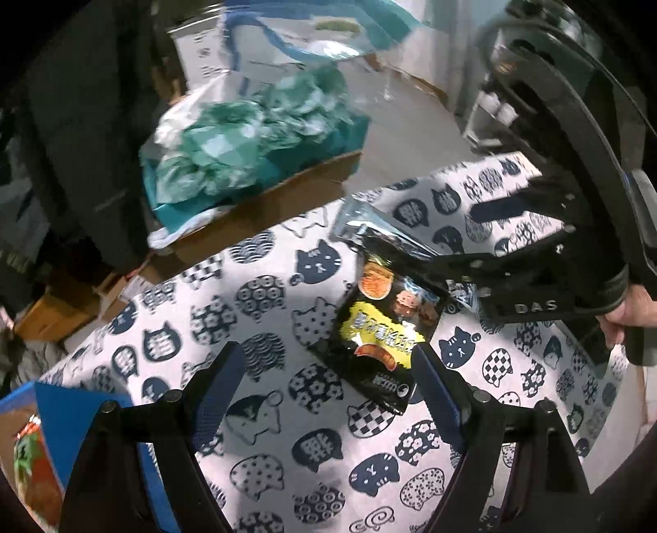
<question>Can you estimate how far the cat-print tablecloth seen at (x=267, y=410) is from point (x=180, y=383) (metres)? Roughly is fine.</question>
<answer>Around 0.07 m.</answer>
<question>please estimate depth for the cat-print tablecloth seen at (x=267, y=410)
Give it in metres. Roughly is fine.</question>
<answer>0.17 m from the camera.</answer>
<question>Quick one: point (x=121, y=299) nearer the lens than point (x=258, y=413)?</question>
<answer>Nope</answer>
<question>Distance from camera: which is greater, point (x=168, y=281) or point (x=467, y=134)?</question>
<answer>point (x=467, y=134)</answer>
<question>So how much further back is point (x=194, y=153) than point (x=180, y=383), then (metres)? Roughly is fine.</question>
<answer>Something like 0.06 m.</answer>
